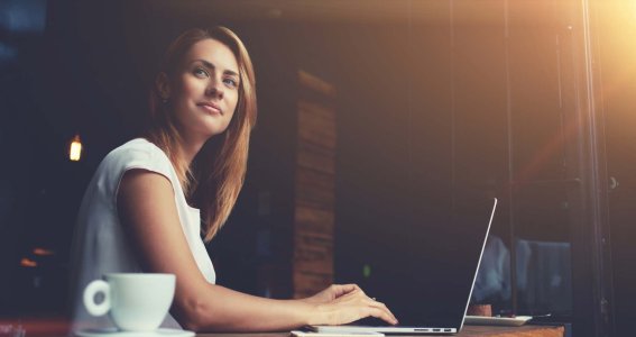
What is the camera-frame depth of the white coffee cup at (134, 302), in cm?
74.3
